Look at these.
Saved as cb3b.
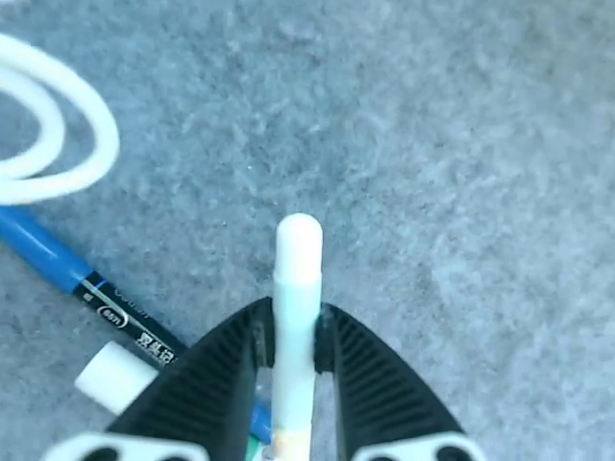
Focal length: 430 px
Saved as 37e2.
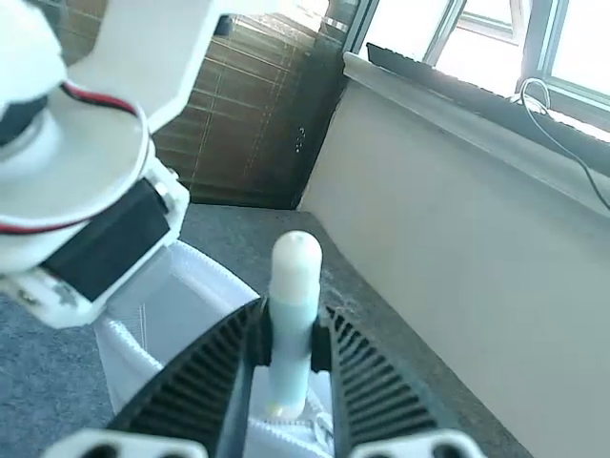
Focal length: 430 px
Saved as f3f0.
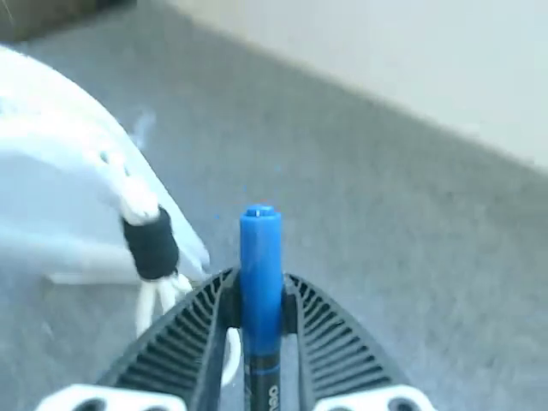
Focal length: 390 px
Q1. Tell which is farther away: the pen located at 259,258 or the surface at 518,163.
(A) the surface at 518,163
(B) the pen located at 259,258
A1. A

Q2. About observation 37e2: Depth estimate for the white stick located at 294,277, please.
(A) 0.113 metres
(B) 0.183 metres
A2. A

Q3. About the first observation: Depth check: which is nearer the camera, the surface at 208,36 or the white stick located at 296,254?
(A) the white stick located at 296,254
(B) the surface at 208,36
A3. A

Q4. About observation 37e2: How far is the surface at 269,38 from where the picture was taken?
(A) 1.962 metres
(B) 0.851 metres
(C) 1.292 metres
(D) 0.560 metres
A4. D

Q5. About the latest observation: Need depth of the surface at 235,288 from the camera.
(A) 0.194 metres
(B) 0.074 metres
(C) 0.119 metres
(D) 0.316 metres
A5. C

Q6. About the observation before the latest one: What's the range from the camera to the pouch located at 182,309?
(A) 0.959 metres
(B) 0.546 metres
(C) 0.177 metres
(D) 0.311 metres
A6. C

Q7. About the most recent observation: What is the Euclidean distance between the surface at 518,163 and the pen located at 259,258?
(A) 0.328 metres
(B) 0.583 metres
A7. A

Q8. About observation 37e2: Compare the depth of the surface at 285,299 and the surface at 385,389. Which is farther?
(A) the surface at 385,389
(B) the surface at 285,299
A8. B

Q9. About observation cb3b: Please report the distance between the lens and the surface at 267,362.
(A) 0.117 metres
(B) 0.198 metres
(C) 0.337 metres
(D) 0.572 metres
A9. A

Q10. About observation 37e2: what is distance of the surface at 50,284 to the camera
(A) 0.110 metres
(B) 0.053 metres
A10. A

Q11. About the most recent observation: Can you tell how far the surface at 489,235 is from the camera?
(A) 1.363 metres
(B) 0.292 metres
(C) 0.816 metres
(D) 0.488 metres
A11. B

